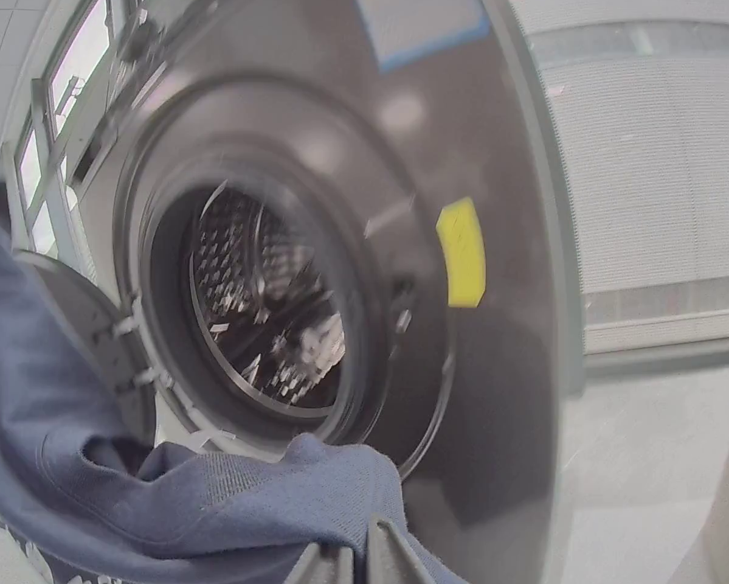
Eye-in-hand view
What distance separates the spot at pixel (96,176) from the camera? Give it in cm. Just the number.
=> 35.2
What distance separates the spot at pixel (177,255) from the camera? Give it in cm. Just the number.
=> 37.6
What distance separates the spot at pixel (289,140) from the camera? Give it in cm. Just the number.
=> 22.8
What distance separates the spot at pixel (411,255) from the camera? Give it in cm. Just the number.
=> 20.8
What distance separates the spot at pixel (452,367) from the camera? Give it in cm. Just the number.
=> 20.8
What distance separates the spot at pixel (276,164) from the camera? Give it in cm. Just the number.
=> 23.7
